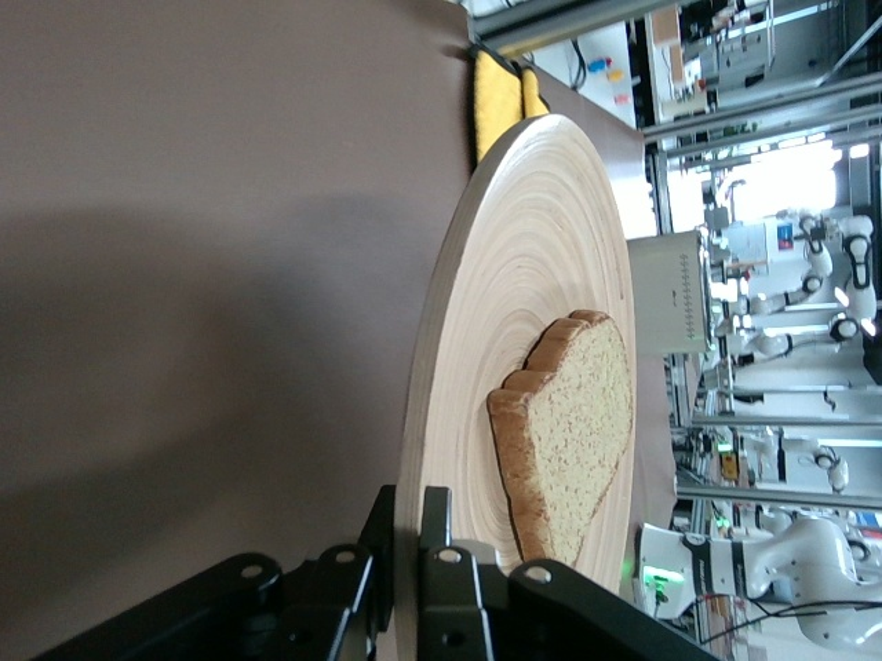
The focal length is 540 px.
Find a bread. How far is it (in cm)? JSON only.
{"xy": [561, 413], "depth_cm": 26.9}
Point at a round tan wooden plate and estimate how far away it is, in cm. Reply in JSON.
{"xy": [534, 251], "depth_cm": 25.7}
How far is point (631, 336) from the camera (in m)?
0.369
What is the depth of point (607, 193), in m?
0.302
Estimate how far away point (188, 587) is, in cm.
10.5
